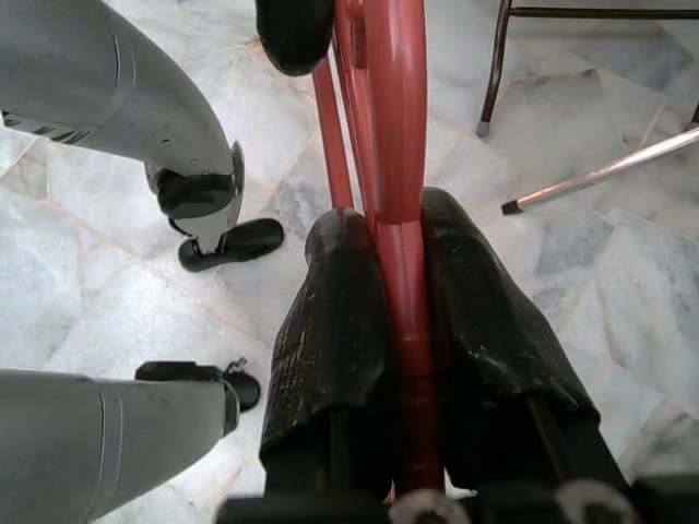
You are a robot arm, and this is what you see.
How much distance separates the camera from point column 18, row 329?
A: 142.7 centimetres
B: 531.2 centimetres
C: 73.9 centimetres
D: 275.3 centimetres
C
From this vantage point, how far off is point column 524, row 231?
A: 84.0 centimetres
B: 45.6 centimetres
A
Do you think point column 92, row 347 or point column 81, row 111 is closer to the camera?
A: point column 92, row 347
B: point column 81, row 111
B
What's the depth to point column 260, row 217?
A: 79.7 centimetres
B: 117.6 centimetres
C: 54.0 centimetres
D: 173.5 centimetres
A
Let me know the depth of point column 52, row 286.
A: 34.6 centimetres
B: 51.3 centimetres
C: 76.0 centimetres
C
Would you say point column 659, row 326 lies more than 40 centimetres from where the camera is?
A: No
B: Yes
B
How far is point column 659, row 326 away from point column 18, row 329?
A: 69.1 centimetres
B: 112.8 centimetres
B
